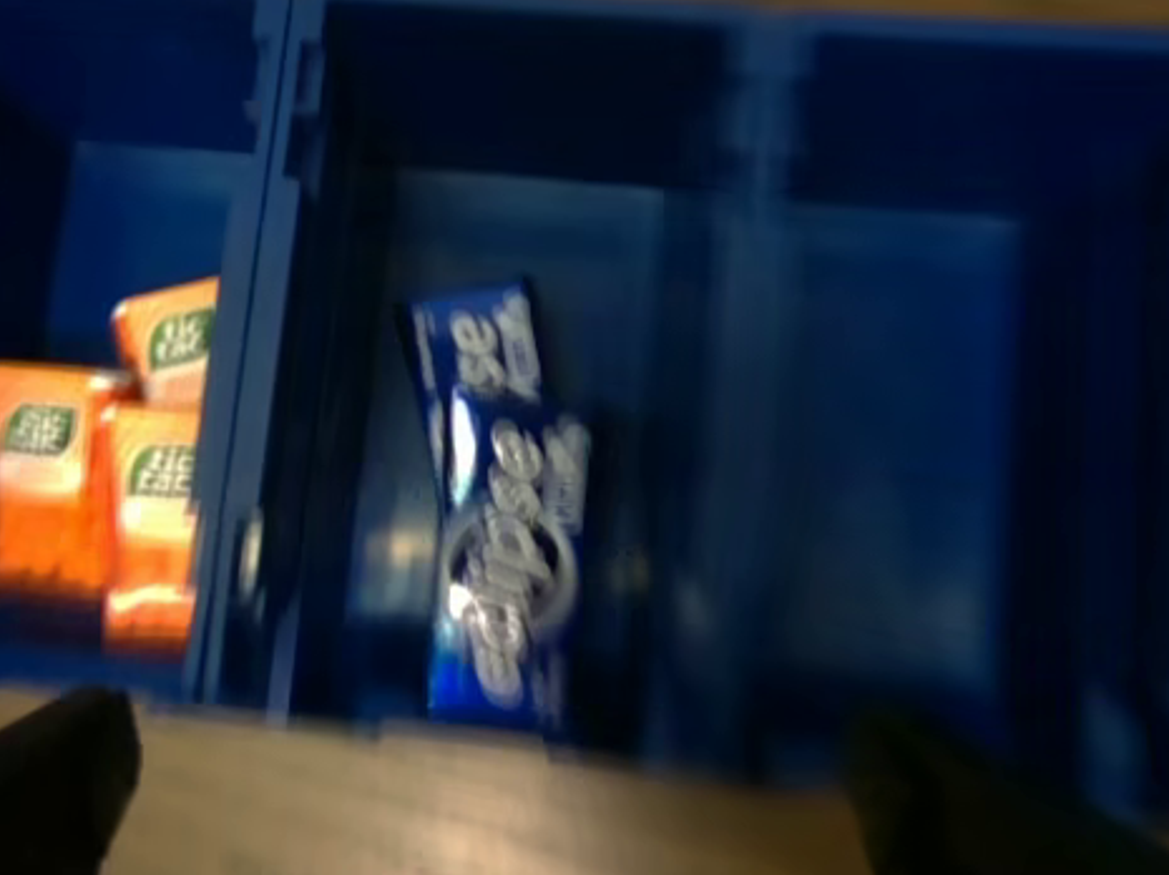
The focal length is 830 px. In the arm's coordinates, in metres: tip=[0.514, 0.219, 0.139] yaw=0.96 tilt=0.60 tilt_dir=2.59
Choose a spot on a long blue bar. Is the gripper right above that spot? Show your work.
Long blue bar: at (509, 511)
Spot straight below the gripper: (519, 613)
Error right in the picture ~ -0.002 m
Error up in the picture ~ 0.024 m
Picture right, in the arm's axes = (cos(yaw), sin(yaw)) = (cos(0.96), sin(0.96)) = (0.574, 0.819)
Picture up, in the arm's axes = (-sin(yaw), cos(yaw)) = (-0.819, 0.574)
Move = error right * picture right + error up * picture up = -0.002 * (0.574, 0.819) + 0.024 * (-0.819, 0.574) = (-0.021, 0.012) m
New position = tip + move = (0.514, 0.219) + (-0.021, 0.012) = (0.493, 0.231) m
Distance to move = sqrt((-0.021)**2 + 0.012**2) = 0.024 m
Lined up (within 0.02 m)? 0.024 >= 0.02, so no
